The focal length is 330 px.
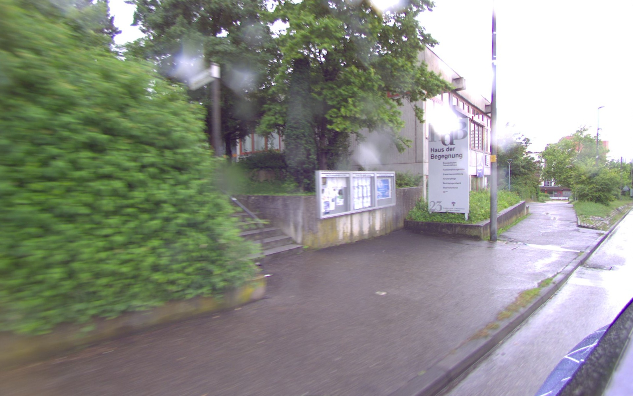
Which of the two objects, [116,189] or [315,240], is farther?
[315,240]

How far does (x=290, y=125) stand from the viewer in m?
8.01

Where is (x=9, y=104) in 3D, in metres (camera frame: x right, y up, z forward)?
(-2.59, 0.74, 2.80)

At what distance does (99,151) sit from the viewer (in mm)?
3164

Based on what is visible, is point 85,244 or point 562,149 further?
point 562,149

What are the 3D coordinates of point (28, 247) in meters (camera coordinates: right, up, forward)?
(-2.25, -0.41, 2.60)

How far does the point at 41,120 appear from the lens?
2793mm

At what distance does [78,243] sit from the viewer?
281 cm

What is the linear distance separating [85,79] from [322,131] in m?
7.65

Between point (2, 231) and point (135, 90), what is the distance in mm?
1777

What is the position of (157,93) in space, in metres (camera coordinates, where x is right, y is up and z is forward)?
(-1.69, 1.06, 3.57)

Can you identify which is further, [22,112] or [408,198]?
[408,198]

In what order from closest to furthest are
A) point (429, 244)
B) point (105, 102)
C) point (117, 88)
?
point (105, 102)
point (117, 88)
point (429, 244)

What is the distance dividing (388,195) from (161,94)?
26.3ft

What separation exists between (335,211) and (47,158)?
5999 millimetres

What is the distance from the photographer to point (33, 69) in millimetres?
2833

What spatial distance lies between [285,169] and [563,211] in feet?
68.8

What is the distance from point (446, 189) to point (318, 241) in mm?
5819

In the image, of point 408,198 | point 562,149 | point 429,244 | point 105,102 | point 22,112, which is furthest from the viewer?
point 562,149

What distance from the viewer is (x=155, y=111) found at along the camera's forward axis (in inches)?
136

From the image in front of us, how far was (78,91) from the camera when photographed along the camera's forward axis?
2969 millimetres

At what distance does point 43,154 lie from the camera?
289cm

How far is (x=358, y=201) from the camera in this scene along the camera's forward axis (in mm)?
8984
